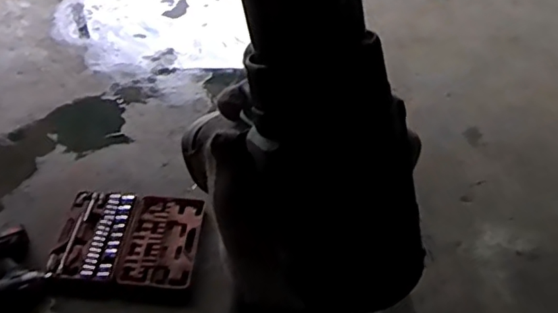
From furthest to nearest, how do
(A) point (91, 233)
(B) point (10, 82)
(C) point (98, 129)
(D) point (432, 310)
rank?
(B) point (10, 82)
(C) point (98, 129)
(A) point (91, 233)
(D) point (432, 310)

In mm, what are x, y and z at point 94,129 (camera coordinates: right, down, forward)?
(-788, -114, 2316)

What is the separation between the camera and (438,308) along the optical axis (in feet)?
5.705

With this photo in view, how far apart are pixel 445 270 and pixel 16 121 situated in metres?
1.883

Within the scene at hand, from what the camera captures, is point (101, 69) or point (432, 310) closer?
point (432, 310)

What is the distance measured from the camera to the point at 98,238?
1.927 metres

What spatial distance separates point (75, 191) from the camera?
2.044 meters

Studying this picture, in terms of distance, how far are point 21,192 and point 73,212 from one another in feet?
0.860

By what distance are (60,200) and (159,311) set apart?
603mm

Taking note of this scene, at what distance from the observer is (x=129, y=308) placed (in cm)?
177.7

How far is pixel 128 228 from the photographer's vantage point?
6.358 feet

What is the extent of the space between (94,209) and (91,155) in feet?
1.000

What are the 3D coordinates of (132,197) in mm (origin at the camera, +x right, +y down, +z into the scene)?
(-549, 153, 2023)

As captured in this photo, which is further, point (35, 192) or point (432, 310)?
point (35, 192)

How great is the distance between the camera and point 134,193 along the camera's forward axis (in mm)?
2028

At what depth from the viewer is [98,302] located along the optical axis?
5.860 feet

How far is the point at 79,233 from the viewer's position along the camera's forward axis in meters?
1.929

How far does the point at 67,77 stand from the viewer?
261.1cm

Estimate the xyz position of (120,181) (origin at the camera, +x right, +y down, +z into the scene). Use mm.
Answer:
(-607, 94, 2074)

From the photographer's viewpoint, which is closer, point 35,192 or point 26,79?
point 35,192

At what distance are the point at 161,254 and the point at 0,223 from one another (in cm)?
61.9

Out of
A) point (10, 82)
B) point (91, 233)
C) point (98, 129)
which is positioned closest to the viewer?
point (91, 233)

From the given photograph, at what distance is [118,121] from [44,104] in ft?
1.337
